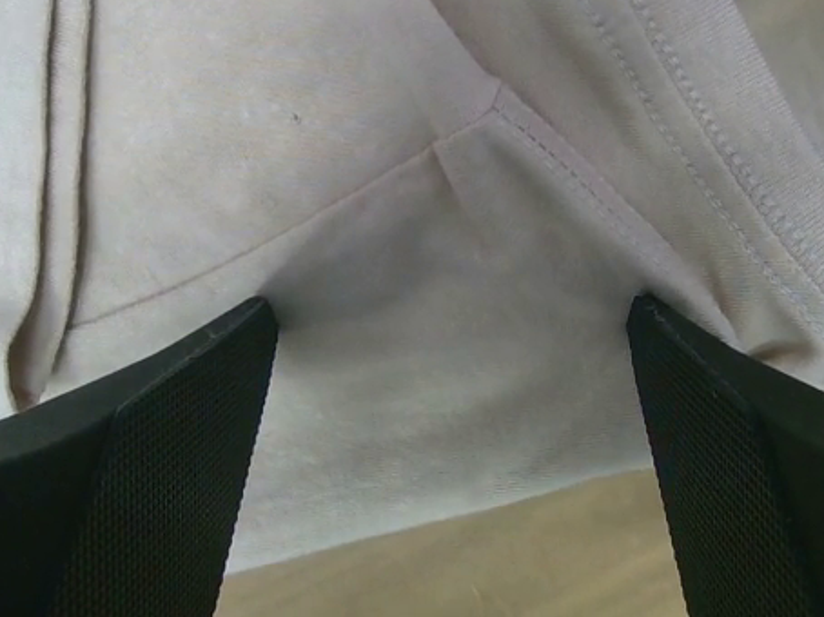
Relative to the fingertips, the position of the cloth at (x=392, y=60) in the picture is higher.
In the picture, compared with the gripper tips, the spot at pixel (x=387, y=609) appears lower.
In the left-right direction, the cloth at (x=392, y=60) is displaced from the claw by 0.4in to the left.
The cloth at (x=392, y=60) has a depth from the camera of 5.4in.
